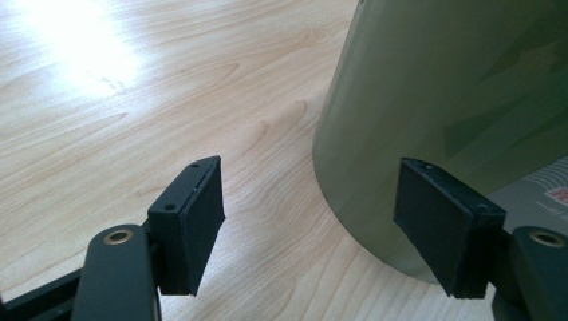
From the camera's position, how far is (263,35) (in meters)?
0.277

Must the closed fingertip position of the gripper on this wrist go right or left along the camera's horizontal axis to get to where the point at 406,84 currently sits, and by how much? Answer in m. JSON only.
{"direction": "right", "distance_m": 0.037}

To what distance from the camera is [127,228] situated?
7.0cm

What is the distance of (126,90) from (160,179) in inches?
3.08

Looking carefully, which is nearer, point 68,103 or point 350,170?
point 350,170

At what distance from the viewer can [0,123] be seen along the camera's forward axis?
17.0 centimetres

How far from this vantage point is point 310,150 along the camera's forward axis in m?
0.210

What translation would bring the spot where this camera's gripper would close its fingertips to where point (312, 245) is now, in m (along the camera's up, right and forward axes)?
(-0.042, 0.007, 0.057)

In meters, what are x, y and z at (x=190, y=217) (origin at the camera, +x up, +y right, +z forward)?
(-0.014, -0.023, 0.073)

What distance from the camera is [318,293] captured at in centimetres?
15.6

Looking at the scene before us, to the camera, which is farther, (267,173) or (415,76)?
(267,173)

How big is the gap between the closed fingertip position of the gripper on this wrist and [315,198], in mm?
78

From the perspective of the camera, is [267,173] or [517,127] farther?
[267,173]

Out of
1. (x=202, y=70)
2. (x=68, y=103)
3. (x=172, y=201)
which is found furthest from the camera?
(x=202, y=70)

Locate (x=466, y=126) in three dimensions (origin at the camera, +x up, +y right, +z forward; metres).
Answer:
(0.012, 0.064, 0.101)

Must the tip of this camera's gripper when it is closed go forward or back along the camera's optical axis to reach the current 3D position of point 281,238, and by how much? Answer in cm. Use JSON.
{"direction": "forward", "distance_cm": 5.5}

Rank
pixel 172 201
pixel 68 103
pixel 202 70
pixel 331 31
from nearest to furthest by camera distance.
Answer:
pixel 172 201 → pixel 68 103 → pixel 202 70 → pixel 331 31

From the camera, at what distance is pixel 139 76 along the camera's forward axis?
213mm

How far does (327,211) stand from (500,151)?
10.4 cm

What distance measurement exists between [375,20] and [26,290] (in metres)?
0.190

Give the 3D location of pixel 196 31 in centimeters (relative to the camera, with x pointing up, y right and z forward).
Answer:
(11.6, -7.8, 25.8)

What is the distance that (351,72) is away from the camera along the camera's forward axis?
0.138 metres

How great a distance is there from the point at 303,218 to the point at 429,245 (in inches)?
4.02

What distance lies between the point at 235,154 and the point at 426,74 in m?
0.127

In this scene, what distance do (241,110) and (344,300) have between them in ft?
0.471

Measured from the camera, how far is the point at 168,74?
0.726ft

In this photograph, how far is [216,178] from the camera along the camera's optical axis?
9.7 centimetres
